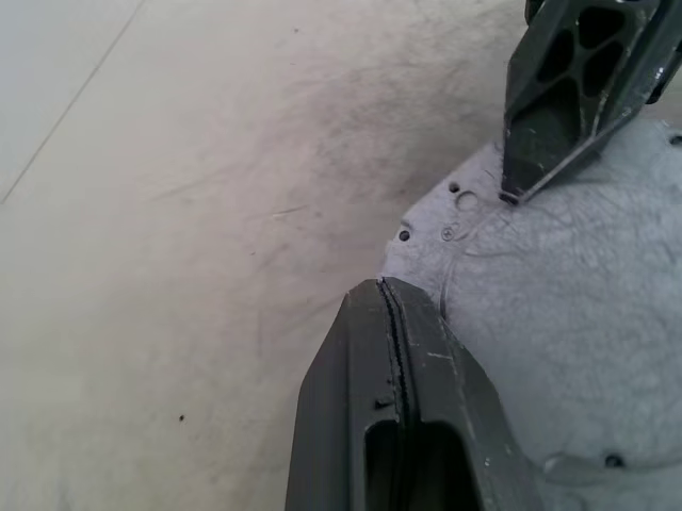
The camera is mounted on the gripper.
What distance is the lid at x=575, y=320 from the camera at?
Along the camera's viewing axis, the lid at x=575, y=320 is 3.2 inches out.

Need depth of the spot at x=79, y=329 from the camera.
The camera depth at the spot at x=79, y=329 is 5.3 inches.

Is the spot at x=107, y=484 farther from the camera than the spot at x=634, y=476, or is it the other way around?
Of the spot at x=107, y=484 and the spot at x=634, y=476, the camera is farther from the spot at x=107, y=484.

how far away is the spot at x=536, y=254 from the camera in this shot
The spot at x=536, y=254 is at a depth of 3.5 inches.

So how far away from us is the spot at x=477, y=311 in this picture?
The spot at x=477, y=311 is at a depth of 3.5 inches.

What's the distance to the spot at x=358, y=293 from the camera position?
Looking through the camera, the spot at x=358, y=293 is about 3.6 inches away.

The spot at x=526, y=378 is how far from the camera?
Judging by eye, the spot at x=526, y=378 is 3.2 inches from the camera.

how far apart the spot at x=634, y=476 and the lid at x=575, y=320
The distance of the spot at x=634, y=476 from the lid at x=575, y=320 is about 1.1 inches.

